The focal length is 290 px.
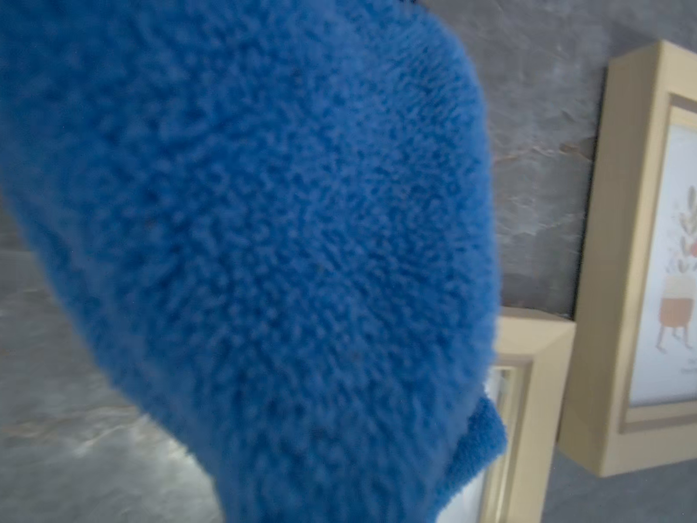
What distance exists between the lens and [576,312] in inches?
6.41

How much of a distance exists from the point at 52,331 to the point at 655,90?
26.3 cm

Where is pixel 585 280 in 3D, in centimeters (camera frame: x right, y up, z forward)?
(11.9, -0.9, 16.0)

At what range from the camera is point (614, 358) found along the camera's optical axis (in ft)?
0.497

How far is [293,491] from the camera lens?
1.78 inches

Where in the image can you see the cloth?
[245, 249]

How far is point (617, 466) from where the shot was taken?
15.7cm

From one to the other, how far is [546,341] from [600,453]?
7.4cm

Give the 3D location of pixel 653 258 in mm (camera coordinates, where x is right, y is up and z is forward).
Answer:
(146, 1, 154)

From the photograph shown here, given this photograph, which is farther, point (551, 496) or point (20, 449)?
point (551, 496)

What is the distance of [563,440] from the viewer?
16.5 cm

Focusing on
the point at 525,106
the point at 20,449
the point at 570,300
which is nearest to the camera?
the point at 20,449

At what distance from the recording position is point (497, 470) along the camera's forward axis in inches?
5.23

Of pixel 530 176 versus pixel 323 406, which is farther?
pixel 530 176

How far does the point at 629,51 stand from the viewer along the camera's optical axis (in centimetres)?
15.9

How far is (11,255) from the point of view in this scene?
0.085 metres

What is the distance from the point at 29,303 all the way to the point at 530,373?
0.187 meters
